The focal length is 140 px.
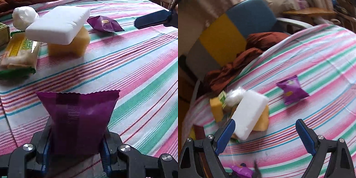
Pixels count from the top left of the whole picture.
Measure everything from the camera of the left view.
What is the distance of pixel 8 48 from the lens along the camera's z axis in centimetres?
16.5

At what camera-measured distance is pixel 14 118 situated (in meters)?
0.120

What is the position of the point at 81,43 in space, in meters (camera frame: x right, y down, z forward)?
(-0.010, -0.061, 0.182)

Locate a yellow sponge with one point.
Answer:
[70,46]

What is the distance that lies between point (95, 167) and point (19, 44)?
0.174 m

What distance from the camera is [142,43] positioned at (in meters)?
0.255

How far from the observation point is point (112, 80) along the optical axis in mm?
175

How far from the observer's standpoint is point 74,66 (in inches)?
7.23

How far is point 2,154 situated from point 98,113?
3.60 inches

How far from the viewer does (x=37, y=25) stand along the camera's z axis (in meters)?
0.143

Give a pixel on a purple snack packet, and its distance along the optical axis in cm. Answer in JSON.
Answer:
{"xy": [79, 120], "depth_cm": 8.1}

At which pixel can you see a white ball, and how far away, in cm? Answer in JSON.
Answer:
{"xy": [24, 17], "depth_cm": 18.4}

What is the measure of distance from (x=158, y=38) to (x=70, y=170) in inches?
12.41

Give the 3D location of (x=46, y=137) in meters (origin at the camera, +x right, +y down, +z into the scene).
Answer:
(-0.028, 0.032, 0.087)

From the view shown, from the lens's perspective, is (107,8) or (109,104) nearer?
(109,104)

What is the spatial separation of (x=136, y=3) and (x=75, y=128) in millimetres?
595

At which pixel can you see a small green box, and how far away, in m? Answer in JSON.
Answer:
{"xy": [0, 33], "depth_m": 0.183}

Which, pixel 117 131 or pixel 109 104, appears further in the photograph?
pixel 117 131

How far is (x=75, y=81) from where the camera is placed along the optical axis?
16.6 cm

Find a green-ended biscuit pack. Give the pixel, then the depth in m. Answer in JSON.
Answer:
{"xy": [18, 56], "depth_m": 0.154}

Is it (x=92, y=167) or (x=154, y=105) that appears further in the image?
(x=154, y=105)

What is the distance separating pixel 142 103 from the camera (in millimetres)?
155

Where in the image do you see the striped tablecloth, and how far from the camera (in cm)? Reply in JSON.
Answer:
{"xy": [157, 70], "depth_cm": 20.3}
